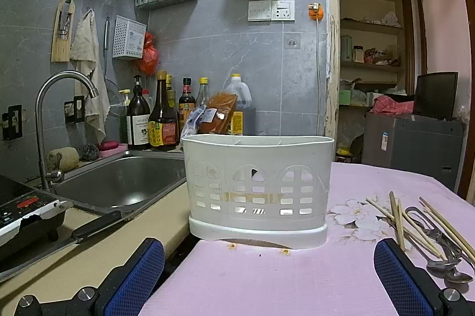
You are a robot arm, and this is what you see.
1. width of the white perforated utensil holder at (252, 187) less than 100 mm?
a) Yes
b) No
b
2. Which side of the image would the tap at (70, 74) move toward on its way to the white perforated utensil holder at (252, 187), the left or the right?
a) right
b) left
a
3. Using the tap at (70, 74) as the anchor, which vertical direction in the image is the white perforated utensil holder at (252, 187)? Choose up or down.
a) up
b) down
b
